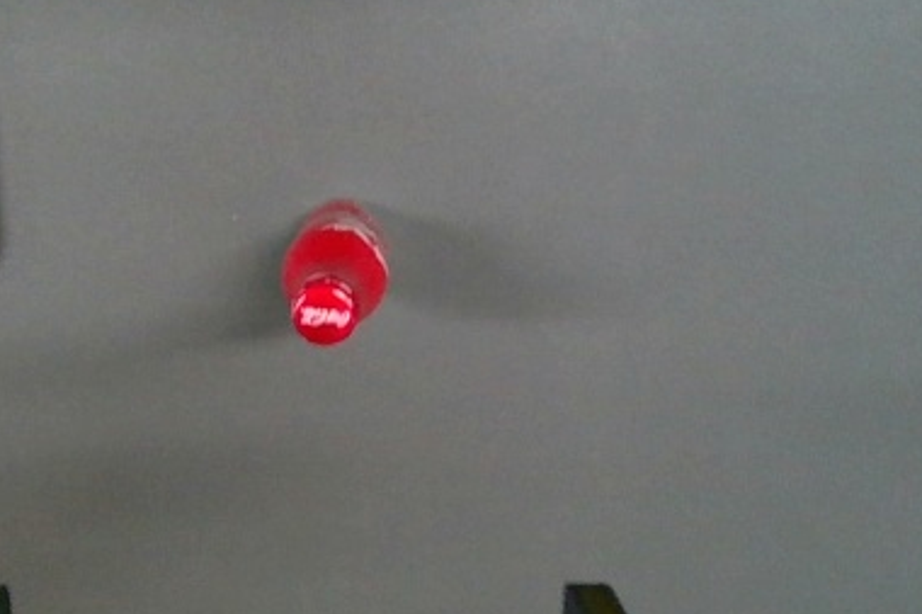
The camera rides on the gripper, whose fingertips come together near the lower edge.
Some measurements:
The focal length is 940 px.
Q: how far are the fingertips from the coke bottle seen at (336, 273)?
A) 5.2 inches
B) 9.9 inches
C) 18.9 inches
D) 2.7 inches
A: B
